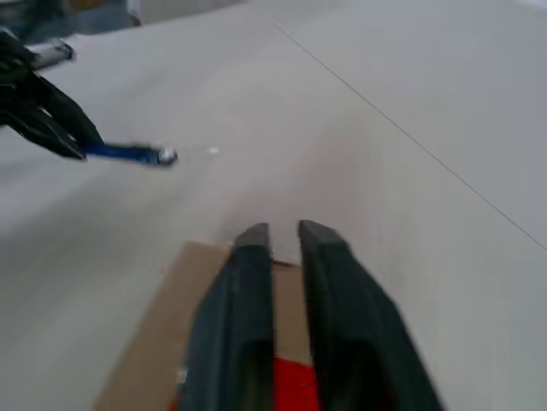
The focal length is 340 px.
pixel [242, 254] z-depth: 74 mm
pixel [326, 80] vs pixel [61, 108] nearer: Pixel [61, 108]
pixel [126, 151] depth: 241 mm
